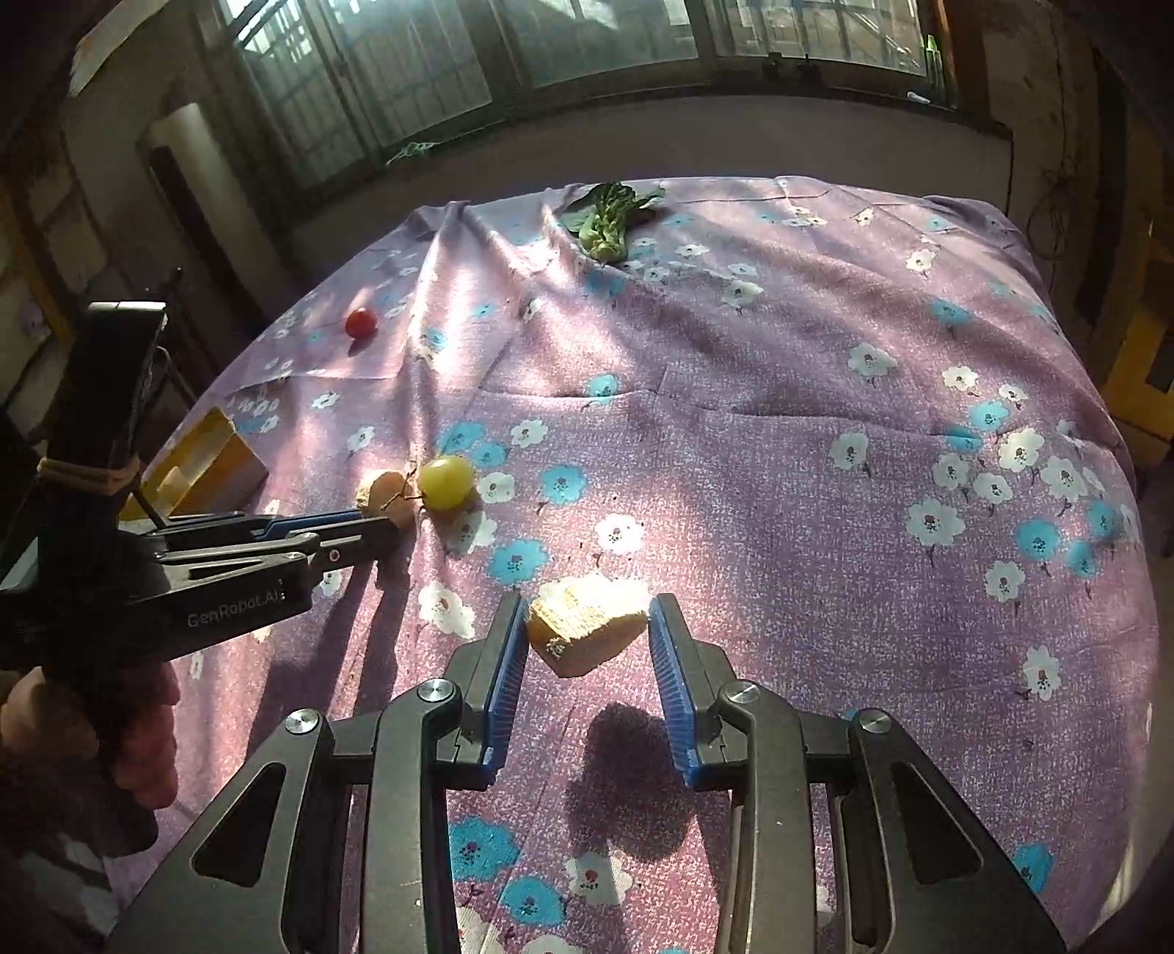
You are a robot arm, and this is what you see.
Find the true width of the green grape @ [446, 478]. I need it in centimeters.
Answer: Around 2.7 centimeters, I'd say.
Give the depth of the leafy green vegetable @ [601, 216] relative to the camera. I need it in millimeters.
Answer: Estimated at 353 millimeters.
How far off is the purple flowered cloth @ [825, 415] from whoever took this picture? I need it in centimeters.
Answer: The depth is 18.1 centimeters.
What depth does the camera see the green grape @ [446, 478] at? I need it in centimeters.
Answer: Roughly 19.6 centimeters.
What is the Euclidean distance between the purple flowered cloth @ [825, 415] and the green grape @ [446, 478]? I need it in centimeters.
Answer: ~17.4 centimeters
